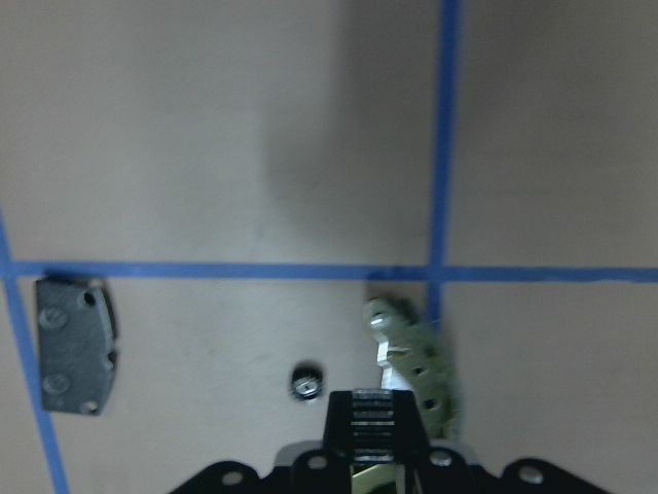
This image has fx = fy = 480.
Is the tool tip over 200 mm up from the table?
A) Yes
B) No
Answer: B
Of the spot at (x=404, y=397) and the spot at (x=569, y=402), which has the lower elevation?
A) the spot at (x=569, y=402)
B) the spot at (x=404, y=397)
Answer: A
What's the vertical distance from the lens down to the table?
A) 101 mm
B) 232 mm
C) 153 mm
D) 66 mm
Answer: B
